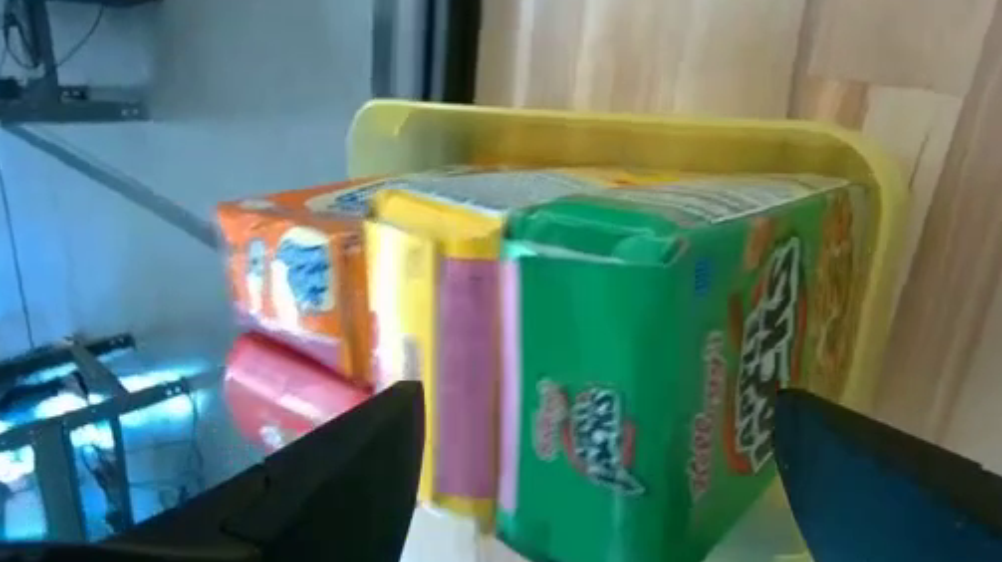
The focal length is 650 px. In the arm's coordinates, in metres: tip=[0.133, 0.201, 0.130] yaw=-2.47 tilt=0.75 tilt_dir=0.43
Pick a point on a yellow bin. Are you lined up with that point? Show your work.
Yellow bin: pixel (855, 194)
Spot straight below the gripper: (622, 403)
Offset right in the picture ≈ 0.007 m
Offset up in the picture ≈ 0.035 m
Picture right, in the arm's axes = (cos(yaw), sin(yaw)) = (cos(-2.47), sin(-2.47)) = (-0.783, -0.622)
Picture up, in the arm's axes = (-sin(yaw), cos(yaw)) = (0.622, -0.783)
Move = offset right × picture right + offset up × picture up = 0.007 × (-0.783, -0.622) + 0.035 × (0.622, -0.783) = (0.016, -0.032) m
Goal = tip + move = (0.133, 0.201) + (0.016, -0.032) = (0.149, 0.169) m
Length of the move = √(0.016² + (-0.032)²) = 0.036 m
Lined up (within 0.02 m)? 0.036 ≥ 0.02, so no
